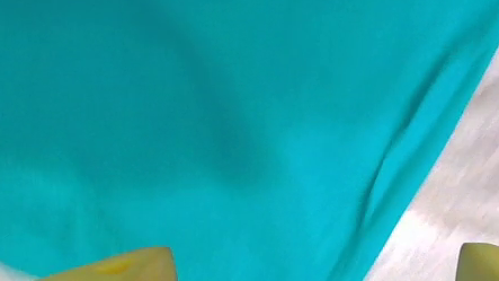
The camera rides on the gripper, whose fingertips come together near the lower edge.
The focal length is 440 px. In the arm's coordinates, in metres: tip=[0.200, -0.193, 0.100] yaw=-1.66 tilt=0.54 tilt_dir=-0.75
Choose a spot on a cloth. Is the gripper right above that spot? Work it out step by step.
Cloth: at (220, 41)
Going straight down, the gripper lands at: (238, 185)
Gap right in the picture ~ -0.007 m
Gap up in the picture ~ 0.057 m
Picture right, in the arm's axes = (cos(yaw), sin(yaw)) = (cos(-1.66), sin(-1.66)) = (-0.089, -0.996)
Picture up, in the arm's axes = (-sin(yaw), cos(yaw)) = (0.996, -0.089)
Move = gap right * picture right + gap up * picture up = -0.007 * (-0.089, -0.996) + 0.057 * (0.996, -0.089) = (0.057, 0.002) m
Goal = tip + move = (0.200, -0.193) + (0.057, 0.002) = (0.257, -0.191) m
Distance to move = sqrt(0.057**2 + 0.002**2) = 0.057 m
Lined up (within 0.02 m)? 0.057 >= 0.02, so no
